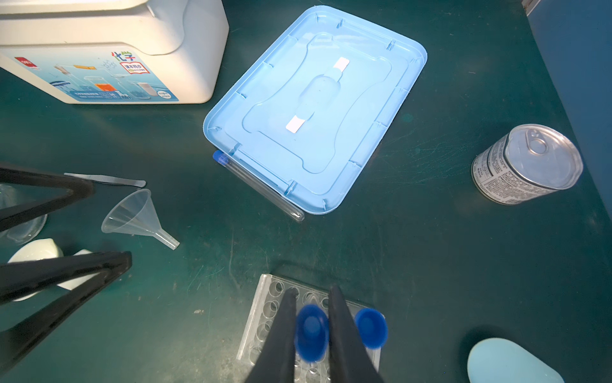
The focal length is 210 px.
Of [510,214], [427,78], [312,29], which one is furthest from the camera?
[312,29]

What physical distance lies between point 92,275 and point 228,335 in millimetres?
154

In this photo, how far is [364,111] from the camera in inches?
13.25

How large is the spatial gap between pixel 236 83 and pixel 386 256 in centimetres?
33.2

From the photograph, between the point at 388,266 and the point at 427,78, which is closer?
the point at 388,266

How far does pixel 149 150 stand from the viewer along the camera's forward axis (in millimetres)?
340

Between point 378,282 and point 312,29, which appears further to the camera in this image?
point 312,29

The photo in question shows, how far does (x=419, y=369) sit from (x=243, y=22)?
22.95 inches

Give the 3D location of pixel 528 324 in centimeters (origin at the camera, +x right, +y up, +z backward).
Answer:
(23.7, -15.2, -23.1)

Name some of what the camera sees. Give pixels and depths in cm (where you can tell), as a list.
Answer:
- blue-capped test tube [311, 331]: 7.7 cm
- pale blue scoop [510, 361]: 21.6 cm
- white bowl [36, 252]

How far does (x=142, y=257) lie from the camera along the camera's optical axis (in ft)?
0.919

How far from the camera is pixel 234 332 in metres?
0.244

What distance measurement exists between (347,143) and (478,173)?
175 millimetres

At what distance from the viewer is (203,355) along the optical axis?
23.8cm

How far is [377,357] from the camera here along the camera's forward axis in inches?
8.88

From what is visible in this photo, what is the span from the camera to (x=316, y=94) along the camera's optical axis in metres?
0.355

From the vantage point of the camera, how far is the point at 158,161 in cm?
33.2

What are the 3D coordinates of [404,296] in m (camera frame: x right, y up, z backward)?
(0.111, -0.132, -0.248)
